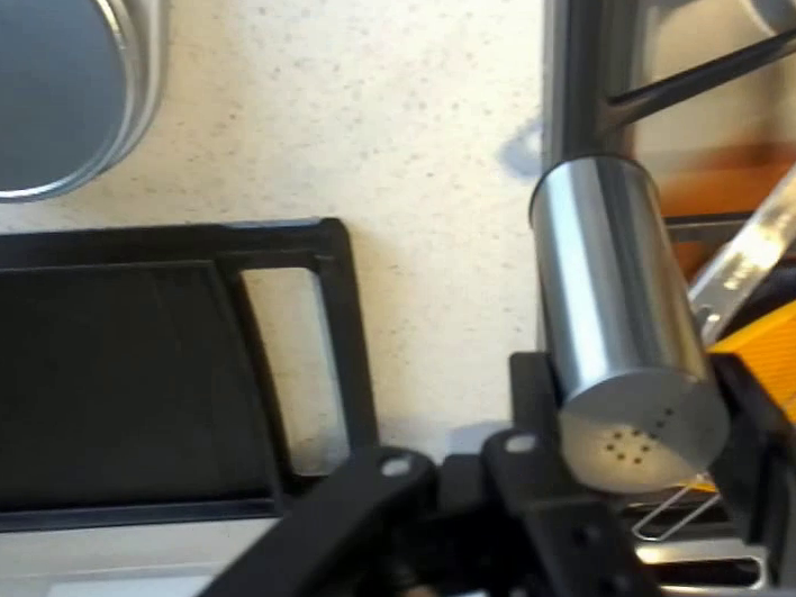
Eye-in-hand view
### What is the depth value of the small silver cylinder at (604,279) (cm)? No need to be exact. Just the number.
16

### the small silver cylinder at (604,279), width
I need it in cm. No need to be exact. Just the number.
3

